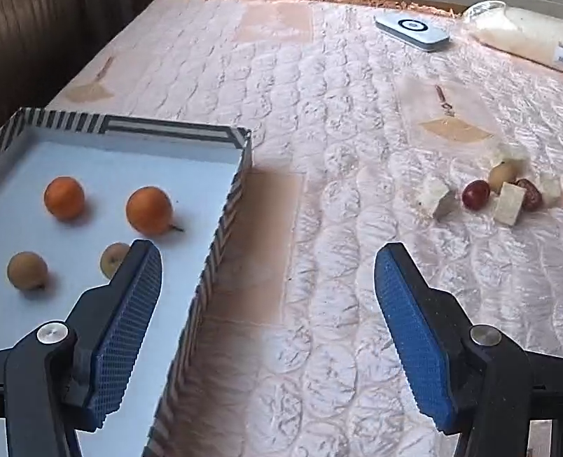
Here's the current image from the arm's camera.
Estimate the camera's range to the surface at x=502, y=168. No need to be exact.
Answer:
12 inches.
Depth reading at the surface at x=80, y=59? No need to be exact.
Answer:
25 inches.
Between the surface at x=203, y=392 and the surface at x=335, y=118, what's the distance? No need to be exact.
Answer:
11 inches.
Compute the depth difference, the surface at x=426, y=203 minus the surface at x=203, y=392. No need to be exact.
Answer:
3 inches.
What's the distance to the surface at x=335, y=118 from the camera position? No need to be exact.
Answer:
15 inches.
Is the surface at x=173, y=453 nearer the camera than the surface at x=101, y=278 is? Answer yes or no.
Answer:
Yes.
